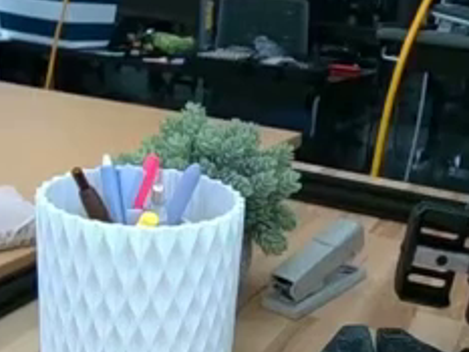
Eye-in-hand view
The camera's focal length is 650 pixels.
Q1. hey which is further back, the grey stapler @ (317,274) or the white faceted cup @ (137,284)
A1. The grey stapler.

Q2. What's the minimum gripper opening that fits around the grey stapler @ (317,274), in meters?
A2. 0.050 m.

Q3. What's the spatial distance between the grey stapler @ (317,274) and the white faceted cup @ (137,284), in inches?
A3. 8.6 in.

